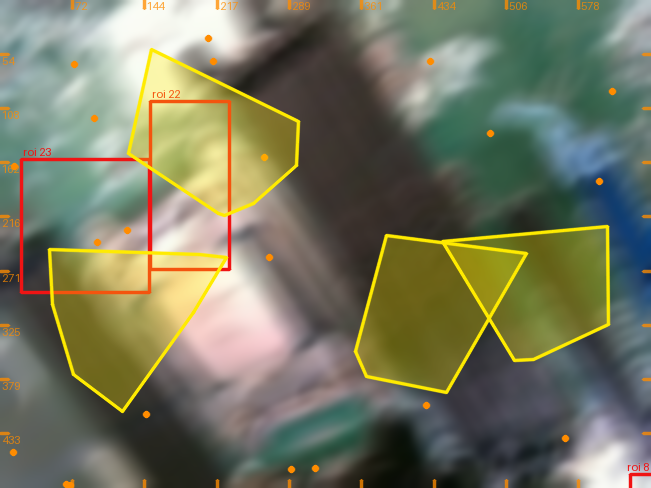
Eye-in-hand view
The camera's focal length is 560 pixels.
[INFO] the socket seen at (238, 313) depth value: 17.7 cm.
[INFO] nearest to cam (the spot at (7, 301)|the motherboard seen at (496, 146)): The motherboard seen at (496, 146).
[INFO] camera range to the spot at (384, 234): 15.9 cm.
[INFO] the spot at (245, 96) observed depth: 15.5 cm.
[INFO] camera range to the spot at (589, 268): 14.6 cm.
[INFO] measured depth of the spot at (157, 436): 21.4 cm.
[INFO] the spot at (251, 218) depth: 16.5 cm.
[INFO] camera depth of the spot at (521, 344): 15.3 cm.
